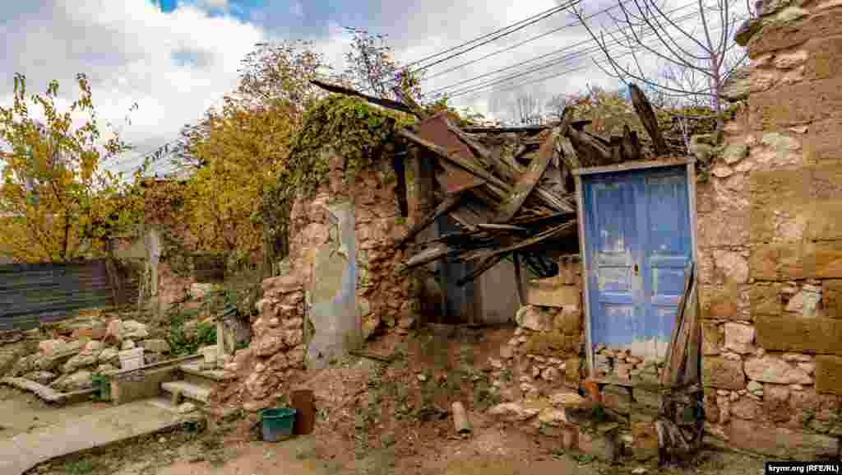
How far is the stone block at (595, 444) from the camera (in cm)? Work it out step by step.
Edge pixels: (576, 442), (620, 448)
Real size ≈ 39.7 cm
Size in the image = √((620 − 576)² + (448 − 442)²) = 44 px
Focal length ≈ 560 px
Distance = focal length × real size ÷ size in the image = 560 × 39.7 ÷ 44 = 505.3 cm
